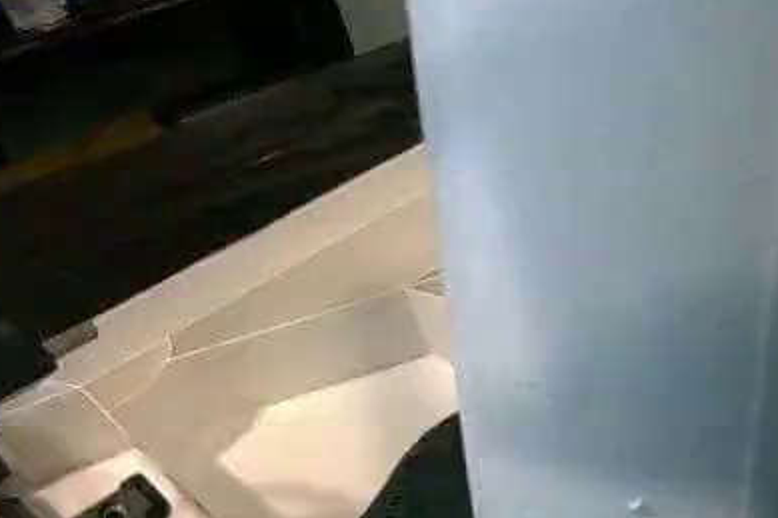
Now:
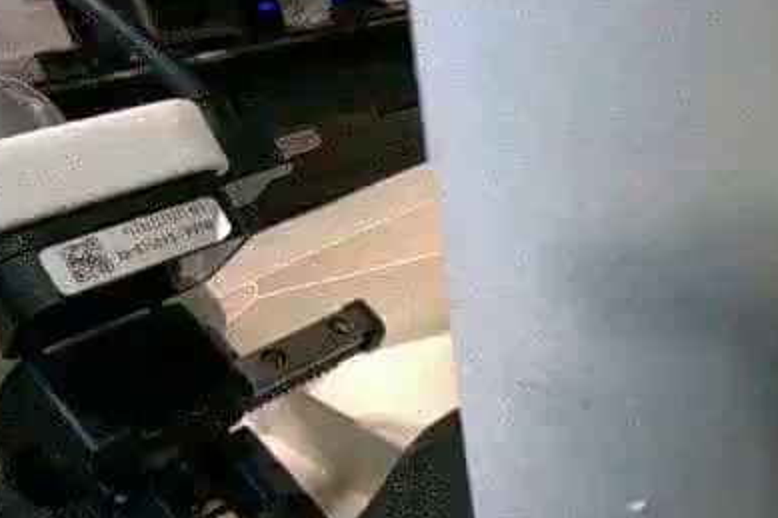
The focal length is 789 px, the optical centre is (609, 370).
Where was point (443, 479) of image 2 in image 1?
on the gripper
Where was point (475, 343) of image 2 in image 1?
on the gripper
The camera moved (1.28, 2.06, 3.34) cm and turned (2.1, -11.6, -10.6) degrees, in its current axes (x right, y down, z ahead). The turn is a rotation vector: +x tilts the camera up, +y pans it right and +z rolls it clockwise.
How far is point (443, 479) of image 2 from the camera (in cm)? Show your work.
Same point in image 1: it moves with the camera, so can't triangulate
Depth by eye ≈ 8.0 cm
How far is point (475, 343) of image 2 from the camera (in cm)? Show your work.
Same point in image 1: it moves with the camera, so can't triangulate
Depth by eye ≈ 5.9 cm
